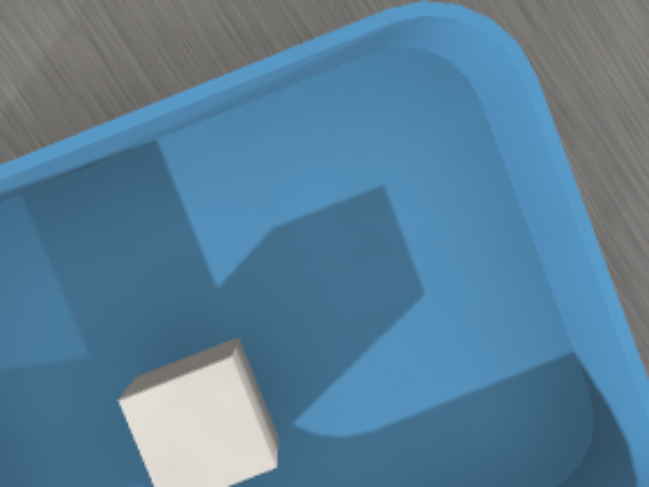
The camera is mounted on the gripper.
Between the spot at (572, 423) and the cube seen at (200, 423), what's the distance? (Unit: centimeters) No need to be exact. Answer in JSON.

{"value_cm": 14}

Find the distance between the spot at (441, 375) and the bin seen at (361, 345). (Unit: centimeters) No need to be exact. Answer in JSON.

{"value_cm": 3}

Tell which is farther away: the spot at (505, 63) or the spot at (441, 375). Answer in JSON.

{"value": "spot at (441, 375)"}

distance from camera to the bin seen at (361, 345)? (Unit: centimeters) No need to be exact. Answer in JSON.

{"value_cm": 37}

